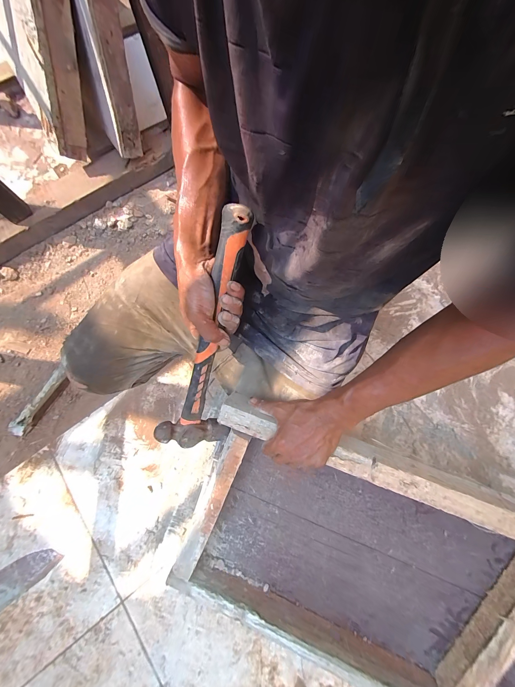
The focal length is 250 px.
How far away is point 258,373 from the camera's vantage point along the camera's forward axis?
45.9cm

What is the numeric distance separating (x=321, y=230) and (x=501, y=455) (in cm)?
73.7

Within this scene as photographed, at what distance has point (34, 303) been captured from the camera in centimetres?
76.8

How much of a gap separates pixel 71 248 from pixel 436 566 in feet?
3.98

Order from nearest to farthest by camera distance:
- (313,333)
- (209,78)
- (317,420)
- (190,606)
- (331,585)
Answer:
(209,78) < (317,420) < (313,333) < (331,585) < (190,606)

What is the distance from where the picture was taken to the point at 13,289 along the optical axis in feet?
2.57

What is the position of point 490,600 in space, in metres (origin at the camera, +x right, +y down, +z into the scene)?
(0.385, 0.423, 0.417)

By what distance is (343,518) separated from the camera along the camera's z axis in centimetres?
46.1

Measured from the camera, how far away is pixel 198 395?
1.284 feet

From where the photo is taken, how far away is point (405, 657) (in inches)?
18.62

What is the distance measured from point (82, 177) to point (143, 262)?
26.98 inches

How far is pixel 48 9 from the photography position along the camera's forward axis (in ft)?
1.84

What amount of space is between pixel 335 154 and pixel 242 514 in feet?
1.90

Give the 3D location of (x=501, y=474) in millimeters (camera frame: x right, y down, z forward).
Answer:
(572, 307, 594)

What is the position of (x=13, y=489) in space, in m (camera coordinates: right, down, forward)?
(-0.576, 0.345, 0.598)

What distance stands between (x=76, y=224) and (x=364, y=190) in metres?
1.01

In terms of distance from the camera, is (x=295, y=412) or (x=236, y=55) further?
(x=295, y=412)

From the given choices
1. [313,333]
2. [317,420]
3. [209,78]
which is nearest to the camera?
[209,78]

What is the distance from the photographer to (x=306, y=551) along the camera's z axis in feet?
1.58

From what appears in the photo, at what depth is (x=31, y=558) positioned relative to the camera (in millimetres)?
555

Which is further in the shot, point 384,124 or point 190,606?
point 190,606

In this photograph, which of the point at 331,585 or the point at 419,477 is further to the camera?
the point at 331,585

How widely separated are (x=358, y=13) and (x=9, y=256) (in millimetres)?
1077
